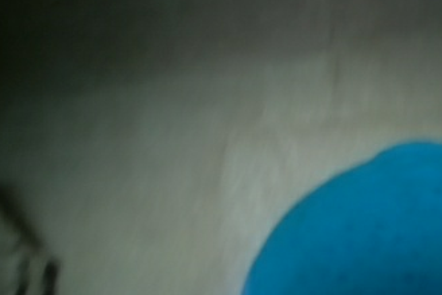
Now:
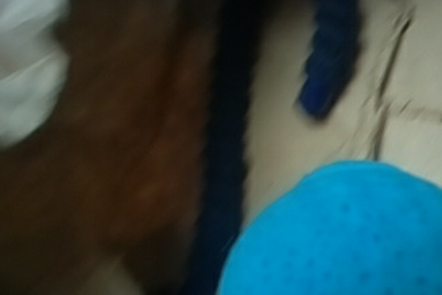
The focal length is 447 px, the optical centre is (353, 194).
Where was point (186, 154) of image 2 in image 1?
out of view
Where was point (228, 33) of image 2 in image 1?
out of view
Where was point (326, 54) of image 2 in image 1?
out of view
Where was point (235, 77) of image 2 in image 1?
out of view
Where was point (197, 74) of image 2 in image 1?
out of view
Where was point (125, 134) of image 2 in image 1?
out of view
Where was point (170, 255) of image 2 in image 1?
out of view
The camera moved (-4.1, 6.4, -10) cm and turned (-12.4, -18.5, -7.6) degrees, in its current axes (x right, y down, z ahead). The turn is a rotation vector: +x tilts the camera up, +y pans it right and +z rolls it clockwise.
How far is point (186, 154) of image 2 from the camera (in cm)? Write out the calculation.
Same point in image 1: out of view, so can't triangulate
Estimated depth ≈ 20.0 cm
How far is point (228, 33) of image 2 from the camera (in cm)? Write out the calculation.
Same point in image 1: out of view, so can't triangulate
Estimated depth ≈ 19.0 cm
